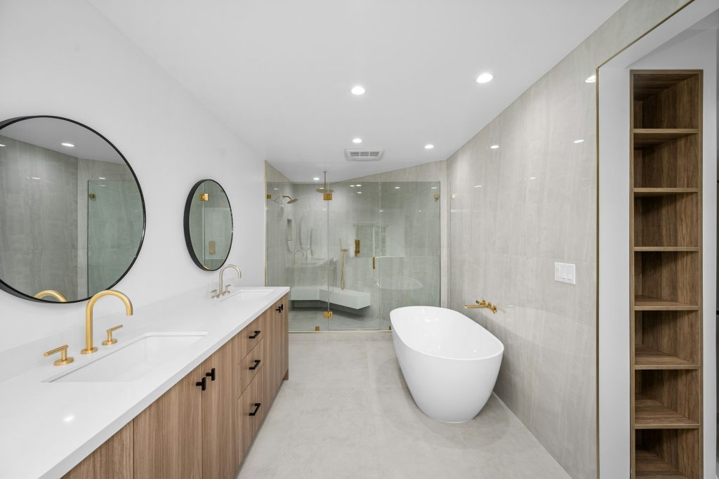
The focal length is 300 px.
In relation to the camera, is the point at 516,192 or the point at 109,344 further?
the point at 516,192

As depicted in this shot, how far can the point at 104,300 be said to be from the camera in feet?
4.76

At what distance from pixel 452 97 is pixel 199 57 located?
174 centimetres

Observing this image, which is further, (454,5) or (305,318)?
(305,318)

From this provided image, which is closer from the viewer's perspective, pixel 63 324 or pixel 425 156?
pixel 63 324

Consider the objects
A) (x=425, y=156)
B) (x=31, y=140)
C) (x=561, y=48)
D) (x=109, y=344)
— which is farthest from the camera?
(x=425, y=156)

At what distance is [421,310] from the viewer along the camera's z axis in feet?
11.4

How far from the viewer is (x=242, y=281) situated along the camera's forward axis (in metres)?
3.17

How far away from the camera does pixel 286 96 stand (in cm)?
223

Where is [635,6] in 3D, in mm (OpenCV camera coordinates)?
(1266, -1069, 1369)

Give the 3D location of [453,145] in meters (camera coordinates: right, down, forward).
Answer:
(1.09, -1.09, 3.44)

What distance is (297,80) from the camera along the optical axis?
201cm

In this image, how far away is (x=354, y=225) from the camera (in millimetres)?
4215

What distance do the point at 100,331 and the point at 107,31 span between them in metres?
1.47

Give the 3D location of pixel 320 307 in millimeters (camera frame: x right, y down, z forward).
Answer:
(-557, 979, 4262)

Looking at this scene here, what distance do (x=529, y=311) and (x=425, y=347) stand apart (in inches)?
53.6

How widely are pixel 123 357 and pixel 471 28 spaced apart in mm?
2345

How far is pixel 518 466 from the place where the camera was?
1.86 meters

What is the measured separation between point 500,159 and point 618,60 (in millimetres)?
1110

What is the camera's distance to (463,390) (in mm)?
2133

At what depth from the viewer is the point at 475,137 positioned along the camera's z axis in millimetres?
3113

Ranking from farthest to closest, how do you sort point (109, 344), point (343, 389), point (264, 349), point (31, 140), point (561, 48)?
point (343, 389) → point (264, 349) → point (561, 48) → point (109, 344) → point (31, 140)

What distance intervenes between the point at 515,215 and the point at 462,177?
1.26m
